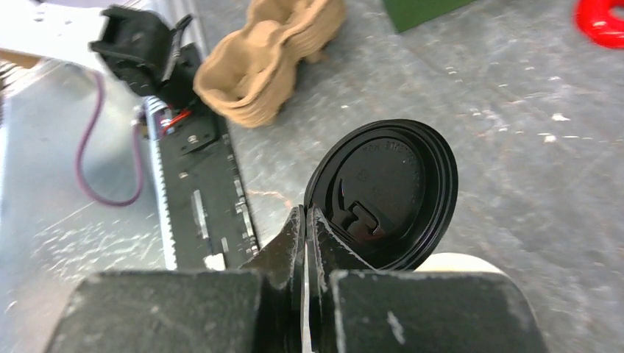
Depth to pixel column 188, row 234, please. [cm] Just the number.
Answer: 42.2
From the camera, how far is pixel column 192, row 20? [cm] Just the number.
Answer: 55.7
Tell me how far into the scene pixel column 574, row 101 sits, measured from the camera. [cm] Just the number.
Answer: 32.1
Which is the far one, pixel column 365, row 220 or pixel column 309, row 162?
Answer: pixel column 309, row 162
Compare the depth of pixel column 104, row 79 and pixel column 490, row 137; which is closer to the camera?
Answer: pixel column 490, row 137
